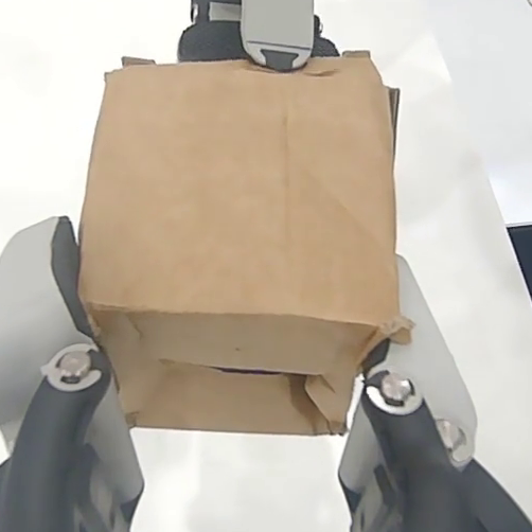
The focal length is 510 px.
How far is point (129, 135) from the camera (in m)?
0.122
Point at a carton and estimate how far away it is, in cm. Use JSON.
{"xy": [238, 208], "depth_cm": 11.0}
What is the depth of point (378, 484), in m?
0.085
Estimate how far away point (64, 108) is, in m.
0.489
